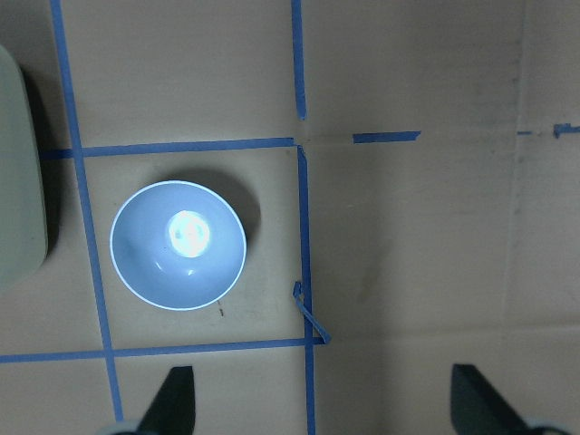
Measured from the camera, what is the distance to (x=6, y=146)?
0.391m

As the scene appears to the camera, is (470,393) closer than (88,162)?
Yes

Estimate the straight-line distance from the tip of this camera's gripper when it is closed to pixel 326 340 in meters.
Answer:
0.358

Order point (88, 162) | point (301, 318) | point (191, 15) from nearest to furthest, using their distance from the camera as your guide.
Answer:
point (191, 15) → point (88, 162) → point (301, 318)

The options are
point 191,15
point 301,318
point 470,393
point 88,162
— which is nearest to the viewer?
point 470,393

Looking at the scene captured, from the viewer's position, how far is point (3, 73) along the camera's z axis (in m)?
0.390

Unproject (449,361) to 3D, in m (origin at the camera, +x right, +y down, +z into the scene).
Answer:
(0.196, 0.177, 0.523)

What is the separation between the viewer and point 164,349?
50.7 centimetres

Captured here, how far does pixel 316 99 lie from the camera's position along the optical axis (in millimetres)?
447

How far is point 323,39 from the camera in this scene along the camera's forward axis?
433 mm

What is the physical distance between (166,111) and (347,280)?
0.906 ft

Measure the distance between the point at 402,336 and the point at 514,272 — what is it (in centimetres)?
15.2

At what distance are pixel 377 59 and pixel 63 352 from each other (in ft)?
1.618

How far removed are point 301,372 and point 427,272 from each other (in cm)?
19.7

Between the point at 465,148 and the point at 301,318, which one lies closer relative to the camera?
the point at 465,148

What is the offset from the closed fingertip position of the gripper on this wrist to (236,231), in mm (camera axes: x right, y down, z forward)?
(-71, -44, 288)

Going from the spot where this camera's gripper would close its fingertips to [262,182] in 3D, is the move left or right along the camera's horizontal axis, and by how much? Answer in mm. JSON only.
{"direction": "left", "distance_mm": 46}

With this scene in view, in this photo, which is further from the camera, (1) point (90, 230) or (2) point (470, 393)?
(1) point (90, 230)

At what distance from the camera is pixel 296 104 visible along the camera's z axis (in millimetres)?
447

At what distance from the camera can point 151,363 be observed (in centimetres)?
51.1

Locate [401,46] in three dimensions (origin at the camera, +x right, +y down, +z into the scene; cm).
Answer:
(11.4, -18.0, 43.7)

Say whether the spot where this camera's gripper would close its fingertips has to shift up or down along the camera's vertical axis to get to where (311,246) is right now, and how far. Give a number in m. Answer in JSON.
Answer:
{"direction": "up", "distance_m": 0.026}

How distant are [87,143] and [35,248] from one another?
0.122m

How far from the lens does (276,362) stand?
20.30 inches

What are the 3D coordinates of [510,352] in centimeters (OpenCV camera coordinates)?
(27.3, 16.7, 52.4)

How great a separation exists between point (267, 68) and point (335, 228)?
189 millimetres

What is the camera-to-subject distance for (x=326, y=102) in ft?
1.469
